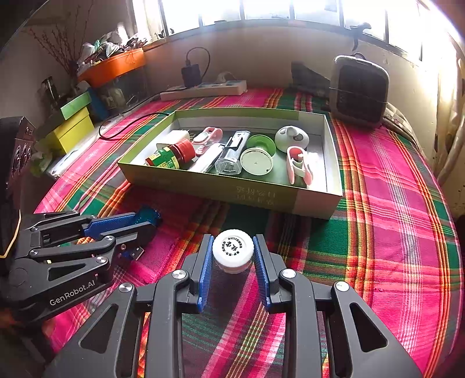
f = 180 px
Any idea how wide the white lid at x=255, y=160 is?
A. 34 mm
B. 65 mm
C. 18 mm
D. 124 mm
A.

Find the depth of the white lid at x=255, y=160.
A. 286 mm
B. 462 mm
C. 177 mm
C.

